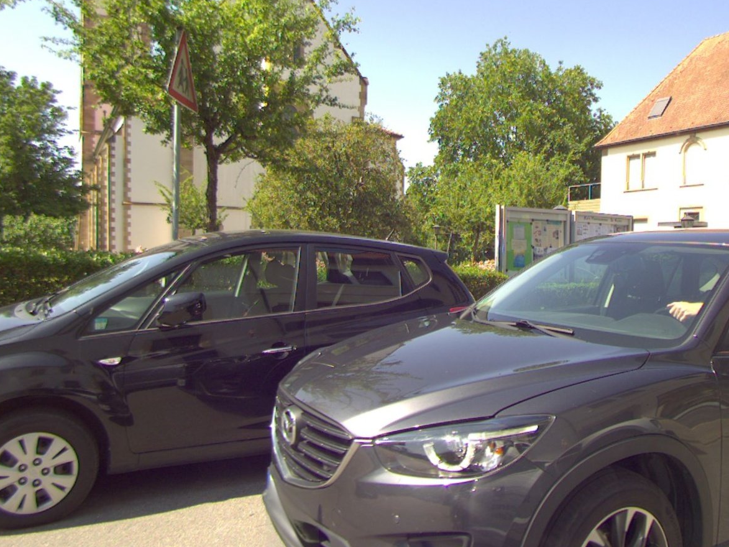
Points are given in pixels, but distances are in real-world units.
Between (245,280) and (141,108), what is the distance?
307 cm

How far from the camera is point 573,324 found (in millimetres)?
3062

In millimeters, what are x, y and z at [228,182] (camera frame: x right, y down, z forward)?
(-8068, -5244, 37191)

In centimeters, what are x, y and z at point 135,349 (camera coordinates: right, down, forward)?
(-129, 41, 358)

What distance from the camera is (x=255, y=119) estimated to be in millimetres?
8090

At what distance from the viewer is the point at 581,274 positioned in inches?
156

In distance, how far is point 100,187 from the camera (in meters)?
39.2

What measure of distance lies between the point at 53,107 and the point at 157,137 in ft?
120

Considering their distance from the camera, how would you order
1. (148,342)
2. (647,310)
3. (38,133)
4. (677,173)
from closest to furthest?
(148,342) < (647,310) < (677,173) < (38,133)

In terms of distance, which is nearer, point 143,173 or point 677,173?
point 677,173

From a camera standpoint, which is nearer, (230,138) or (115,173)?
(230,138)

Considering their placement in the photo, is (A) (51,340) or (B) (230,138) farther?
(B) (230,138)

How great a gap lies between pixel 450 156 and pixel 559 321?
5332 cm

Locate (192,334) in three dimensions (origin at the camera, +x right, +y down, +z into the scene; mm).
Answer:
(-1018, 346, 3731)

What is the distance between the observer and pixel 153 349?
3657mm

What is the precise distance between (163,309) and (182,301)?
0.12m

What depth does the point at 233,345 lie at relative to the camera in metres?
3.95

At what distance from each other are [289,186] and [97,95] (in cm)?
897

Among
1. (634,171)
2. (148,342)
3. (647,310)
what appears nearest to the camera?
(148,342)

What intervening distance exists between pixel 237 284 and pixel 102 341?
1.86 m

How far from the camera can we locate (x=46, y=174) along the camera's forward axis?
38.9 metres

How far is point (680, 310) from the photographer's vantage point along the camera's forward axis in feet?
12.8

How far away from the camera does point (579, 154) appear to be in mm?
48498
